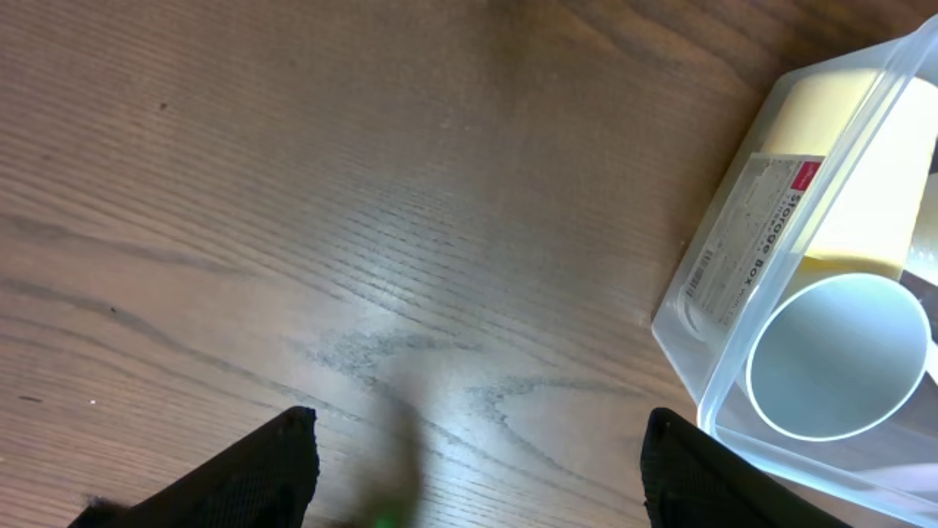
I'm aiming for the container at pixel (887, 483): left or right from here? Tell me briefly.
Looks like right.
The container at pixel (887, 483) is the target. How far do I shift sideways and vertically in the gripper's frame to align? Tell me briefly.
Go 7.7 in to the right and 4.7 in down.
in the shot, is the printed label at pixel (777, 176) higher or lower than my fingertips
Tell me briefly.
In the shot, the printed label at pixel (777, 176) appears higher than the fingertips.
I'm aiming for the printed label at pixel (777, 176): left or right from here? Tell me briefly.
Looks like right.
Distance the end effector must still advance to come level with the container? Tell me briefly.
That'd be 3.3 in.
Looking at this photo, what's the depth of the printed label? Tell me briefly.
Estimated at 8.3 in.
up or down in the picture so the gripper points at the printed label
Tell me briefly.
Needs to go up.
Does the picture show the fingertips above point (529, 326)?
No.
